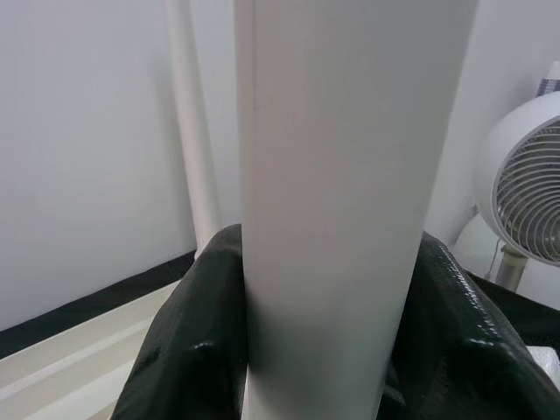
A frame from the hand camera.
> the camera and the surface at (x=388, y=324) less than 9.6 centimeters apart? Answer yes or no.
Yes
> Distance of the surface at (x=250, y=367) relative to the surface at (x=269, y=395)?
0.7 centimeters
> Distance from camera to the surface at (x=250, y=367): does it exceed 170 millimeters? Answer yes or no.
No
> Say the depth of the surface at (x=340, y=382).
6.9 centimeters
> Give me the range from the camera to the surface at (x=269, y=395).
7.6 centimeters
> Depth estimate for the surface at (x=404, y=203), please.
5.7 centimeters
